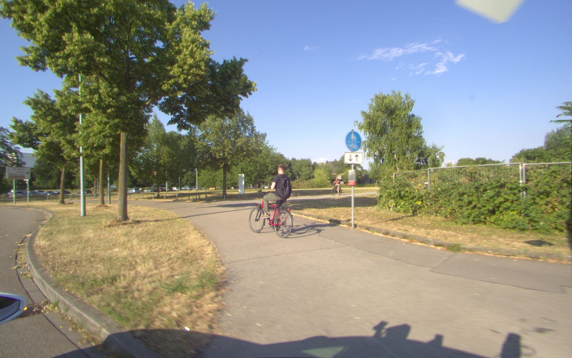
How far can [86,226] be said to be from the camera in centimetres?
1019

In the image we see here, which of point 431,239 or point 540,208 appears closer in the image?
point 431,239

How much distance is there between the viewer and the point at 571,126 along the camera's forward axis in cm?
954

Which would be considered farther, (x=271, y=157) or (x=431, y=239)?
(x=271, y=157)

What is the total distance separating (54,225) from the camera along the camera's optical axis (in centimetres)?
1065

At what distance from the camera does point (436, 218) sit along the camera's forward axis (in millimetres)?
11389

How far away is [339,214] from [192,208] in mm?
9284

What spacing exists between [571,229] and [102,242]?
1257 centimetres

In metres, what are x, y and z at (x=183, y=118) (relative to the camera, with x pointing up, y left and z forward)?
(2.83, 4.64, 13.16)

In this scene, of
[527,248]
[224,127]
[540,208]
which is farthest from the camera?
[224,127]

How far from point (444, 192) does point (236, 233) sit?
8.63 m

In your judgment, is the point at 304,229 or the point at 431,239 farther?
the point at 304,229

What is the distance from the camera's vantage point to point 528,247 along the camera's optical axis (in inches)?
235

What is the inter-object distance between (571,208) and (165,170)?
31.1 m

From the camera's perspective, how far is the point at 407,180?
51.0 ft

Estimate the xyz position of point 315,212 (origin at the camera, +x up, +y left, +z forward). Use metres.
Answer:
(-1.21, -1.31, 13.30)

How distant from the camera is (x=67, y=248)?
6824 mm

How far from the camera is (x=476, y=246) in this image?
19.8 feet

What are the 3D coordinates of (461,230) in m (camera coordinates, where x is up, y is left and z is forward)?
(-1.29, -5.16, 8.60)

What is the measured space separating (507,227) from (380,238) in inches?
177

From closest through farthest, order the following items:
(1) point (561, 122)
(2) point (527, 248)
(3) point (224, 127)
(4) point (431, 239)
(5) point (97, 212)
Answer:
(2) point (527, 248)
(4) point (431, 239)
(1) point (561, 122)
(5) point (97, 212)
(3) point (224, 127)

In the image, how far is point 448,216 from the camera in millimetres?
10809

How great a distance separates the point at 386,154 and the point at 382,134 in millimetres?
2516
